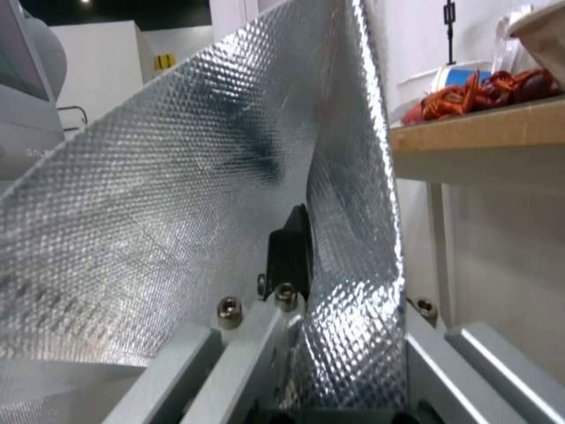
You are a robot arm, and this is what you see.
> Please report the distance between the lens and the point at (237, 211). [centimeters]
14.9
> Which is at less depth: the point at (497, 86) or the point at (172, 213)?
point at (172, 213)
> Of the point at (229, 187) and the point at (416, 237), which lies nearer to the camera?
point at (229, 187)
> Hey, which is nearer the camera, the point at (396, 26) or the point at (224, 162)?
point at (224, 162)
